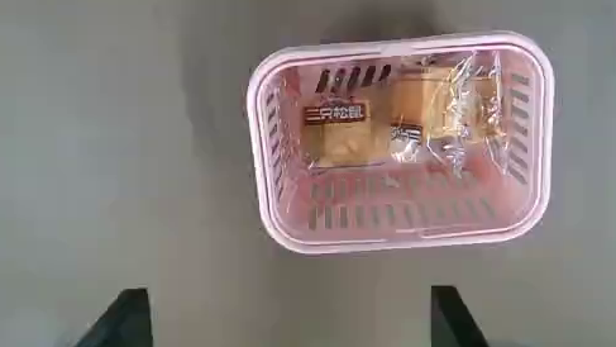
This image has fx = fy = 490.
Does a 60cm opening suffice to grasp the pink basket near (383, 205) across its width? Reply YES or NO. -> YES
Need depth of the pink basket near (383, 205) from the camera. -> Somewhere near 54.0cm.
